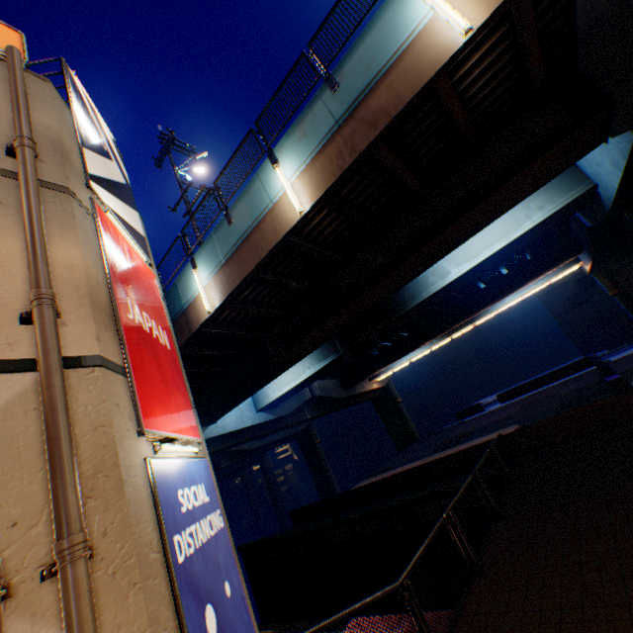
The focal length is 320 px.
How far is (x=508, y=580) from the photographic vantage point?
19.6 feet

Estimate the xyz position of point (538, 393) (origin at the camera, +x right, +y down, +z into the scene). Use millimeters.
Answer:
(19107, 6596, 27234)

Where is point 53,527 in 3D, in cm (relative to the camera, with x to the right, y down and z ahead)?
(-239, 192, 288)

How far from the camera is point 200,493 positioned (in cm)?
534

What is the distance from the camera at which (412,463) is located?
74.0 feet

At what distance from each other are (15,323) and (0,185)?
2205mm

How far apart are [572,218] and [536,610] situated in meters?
19.8

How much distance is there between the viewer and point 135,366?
4.70 meters

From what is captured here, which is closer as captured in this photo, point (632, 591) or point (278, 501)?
point (632, 591)

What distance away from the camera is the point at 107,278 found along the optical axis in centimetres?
508

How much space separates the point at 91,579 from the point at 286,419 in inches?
958

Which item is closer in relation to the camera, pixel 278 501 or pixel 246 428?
pixel 246 428

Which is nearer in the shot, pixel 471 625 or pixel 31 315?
pixel 31 315

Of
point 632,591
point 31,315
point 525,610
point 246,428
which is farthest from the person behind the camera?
point 246,428

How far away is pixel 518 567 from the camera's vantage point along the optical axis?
20.4ft

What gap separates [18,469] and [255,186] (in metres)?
8.99

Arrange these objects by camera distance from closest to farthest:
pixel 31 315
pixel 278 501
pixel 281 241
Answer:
pixel 31 315 < pixel 281 241 < pixel 278 501

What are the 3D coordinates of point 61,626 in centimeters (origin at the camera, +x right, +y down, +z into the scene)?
(-210, 255, 261)

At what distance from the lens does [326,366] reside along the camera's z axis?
19.5 m

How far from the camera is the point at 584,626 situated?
4.36m

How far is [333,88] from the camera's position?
815 cm

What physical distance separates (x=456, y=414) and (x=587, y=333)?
2105 centimetres

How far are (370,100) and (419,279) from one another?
958 centimetres
